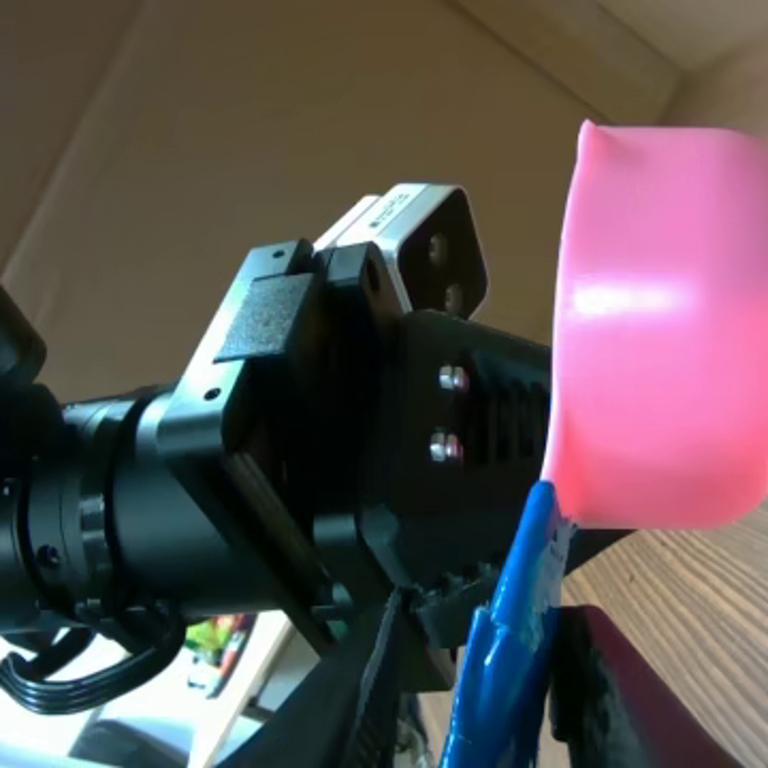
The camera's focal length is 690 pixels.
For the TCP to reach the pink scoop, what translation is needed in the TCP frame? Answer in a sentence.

The end effector reaches the pink scoop with its fingertips after moving 28 millimetres to the right, 42 millimetres up and 25 millimetres forward.

